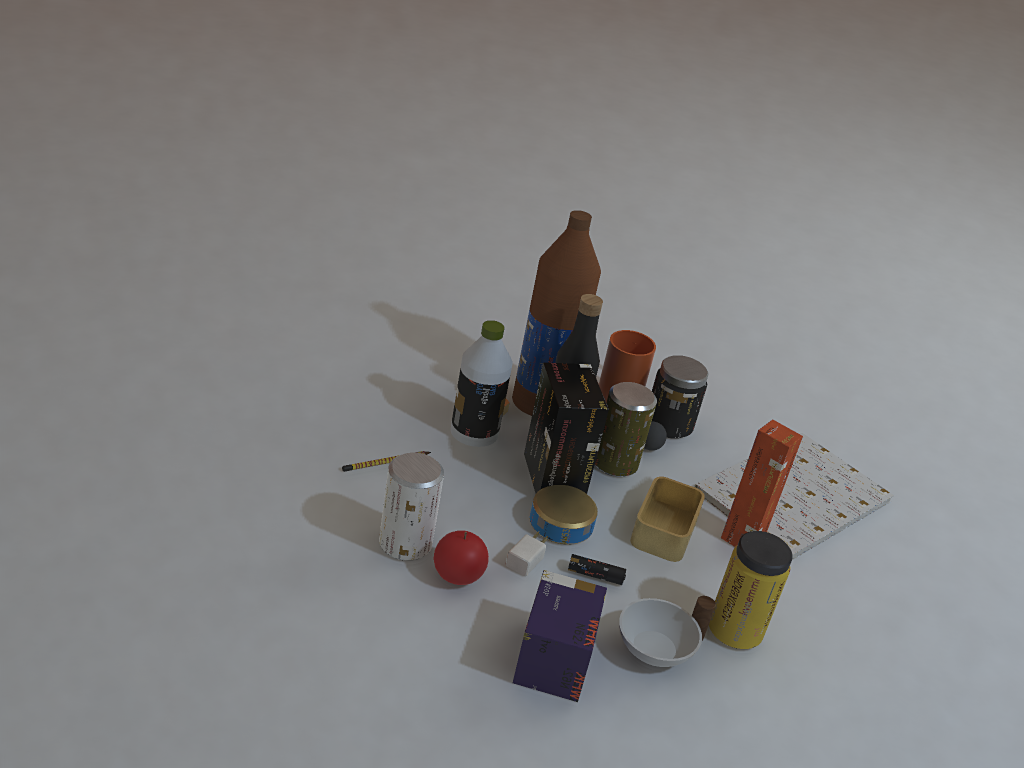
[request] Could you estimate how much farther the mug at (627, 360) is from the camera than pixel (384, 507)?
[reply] 0.30 meters.
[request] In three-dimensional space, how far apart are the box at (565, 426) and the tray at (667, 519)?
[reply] They're about 0.20 meters apart.
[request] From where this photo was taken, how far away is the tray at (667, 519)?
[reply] Around 1.56 meters.
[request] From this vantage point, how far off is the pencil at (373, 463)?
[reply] I'd estimate 1.55 meters.
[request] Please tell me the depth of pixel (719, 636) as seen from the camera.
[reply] It's 1.38 meters away.
